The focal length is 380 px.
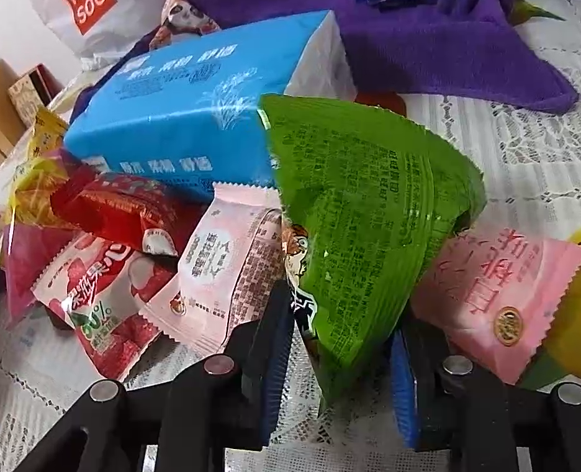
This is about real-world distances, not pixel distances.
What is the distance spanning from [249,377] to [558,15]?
0.996 ft

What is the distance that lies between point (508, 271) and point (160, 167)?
0.161m

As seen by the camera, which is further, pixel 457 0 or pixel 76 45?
pixel 76 45

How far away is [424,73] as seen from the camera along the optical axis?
18.2 cm

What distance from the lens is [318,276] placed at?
0.097 metres

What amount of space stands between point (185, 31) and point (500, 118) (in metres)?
0.278

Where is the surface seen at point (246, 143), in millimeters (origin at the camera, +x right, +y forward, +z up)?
(-18, 151, 37)

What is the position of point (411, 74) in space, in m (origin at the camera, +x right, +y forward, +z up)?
(0.064, 0.186, 0.087)

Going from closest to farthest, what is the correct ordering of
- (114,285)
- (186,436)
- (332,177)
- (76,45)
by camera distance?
1. (186,436)
2. (332,177)
3. (114,285)
4. (76,45)

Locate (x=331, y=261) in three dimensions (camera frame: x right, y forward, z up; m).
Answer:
(0.010, 0.096, -0.007)

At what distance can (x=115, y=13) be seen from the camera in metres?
0.391

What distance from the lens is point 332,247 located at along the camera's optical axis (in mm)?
95

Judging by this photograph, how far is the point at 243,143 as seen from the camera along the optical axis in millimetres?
152

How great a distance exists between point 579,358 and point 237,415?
10.2 cm

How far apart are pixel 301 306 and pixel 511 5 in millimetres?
235

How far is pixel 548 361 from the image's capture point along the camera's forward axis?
0.095 metres

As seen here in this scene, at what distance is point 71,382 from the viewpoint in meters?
0.154

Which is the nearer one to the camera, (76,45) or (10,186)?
(10,186)

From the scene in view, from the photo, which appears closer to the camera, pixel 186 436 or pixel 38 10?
pixel 186 436

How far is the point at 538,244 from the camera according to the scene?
0.101m

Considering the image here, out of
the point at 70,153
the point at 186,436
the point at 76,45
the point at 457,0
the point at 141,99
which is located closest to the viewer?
the point at 186,436

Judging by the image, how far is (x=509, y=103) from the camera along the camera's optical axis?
162 mm

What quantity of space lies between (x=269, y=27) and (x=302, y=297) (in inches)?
5.42
